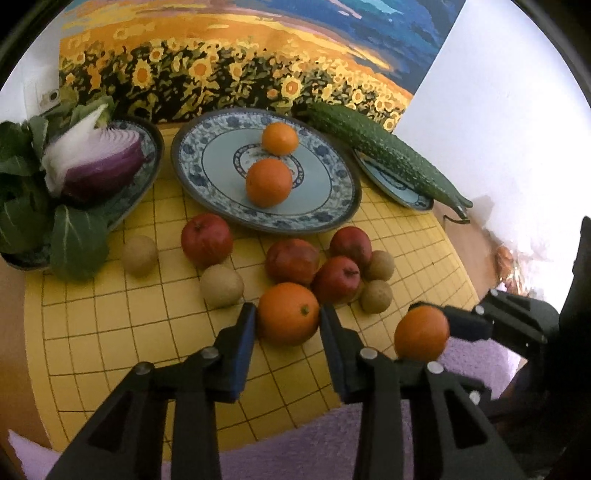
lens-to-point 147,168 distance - 0.14 metres
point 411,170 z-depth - 0.24 metres
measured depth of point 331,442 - 0.10 metres
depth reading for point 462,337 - 0.10 metres
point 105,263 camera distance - 0.11 metres
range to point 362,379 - 0.07 metres
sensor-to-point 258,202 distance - 0.16 metres
